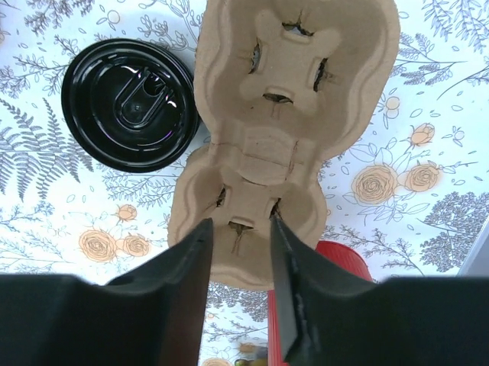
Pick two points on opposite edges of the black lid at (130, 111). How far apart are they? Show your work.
True size ≈ 8.9 cm
Endpoints: (130, 40), (130, 171)
Size in the image = 171 − 40 = 131 px
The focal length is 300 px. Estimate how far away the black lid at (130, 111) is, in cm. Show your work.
Depth = focal length × true size ÷ size in the image = 300 × 8.9 ÷ 131 = 20.4 cm
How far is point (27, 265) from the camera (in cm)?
32.8
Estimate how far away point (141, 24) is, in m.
0.222
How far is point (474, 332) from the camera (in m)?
0.030
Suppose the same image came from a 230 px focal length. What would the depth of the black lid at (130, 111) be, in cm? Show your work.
Depth = focal length × true size ÷ size in the image = 230 × 8.9 ÷ 131 = 15.6 cm
